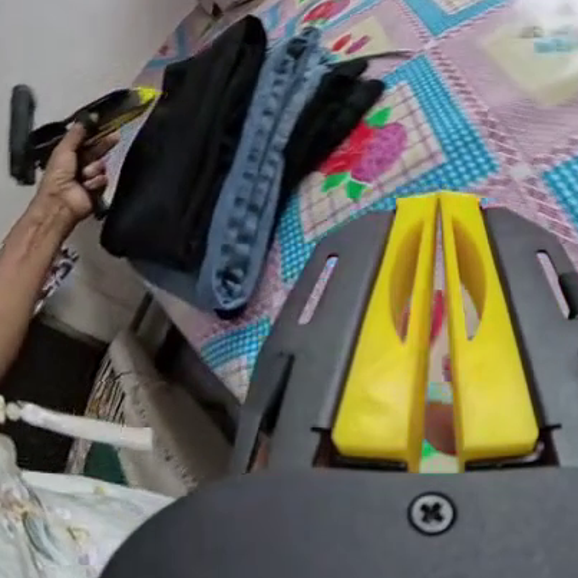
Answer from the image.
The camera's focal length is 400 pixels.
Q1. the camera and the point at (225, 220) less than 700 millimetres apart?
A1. Yes.

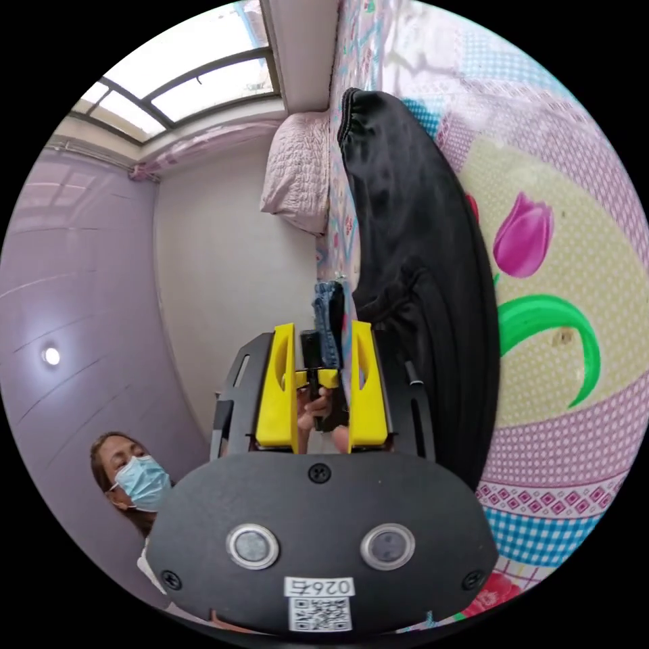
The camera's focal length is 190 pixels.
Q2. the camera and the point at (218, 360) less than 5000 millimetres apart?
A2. Yes.

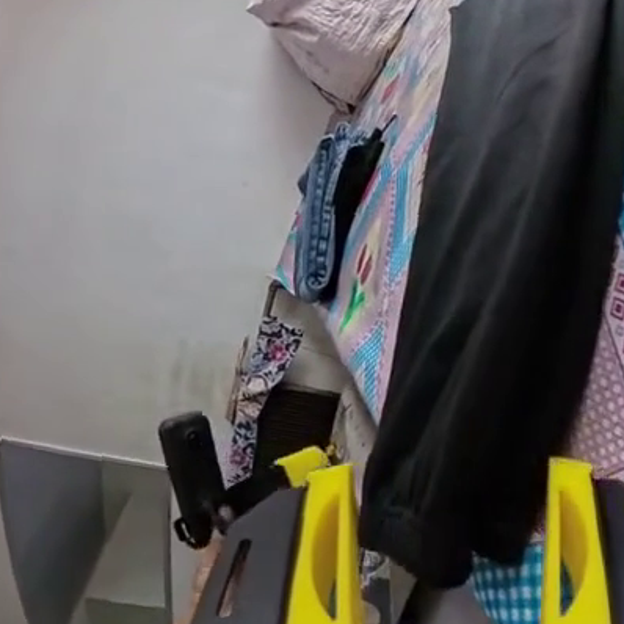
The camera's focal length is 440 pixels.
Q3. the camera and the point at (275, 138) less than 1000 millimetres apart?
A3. No.

